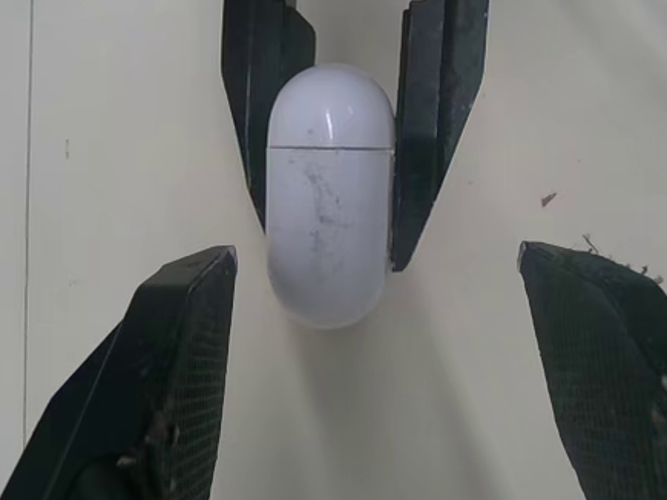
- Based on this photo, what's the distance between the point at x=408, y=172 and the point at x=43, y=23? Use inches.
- Looks like 13 in.
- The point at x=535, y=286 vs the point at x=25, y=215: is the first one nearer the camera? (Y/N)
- Y
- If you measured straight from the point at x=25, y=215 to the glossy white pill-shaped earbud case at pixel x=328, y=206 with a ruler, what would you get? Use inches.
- Roughly 10 in.
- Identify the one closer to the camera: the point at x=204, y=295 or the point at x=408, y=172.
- Closer: the point at x=204, y=295
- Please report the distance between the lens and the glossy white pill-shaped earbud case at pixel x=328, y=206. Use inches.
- It's about 4 in away.
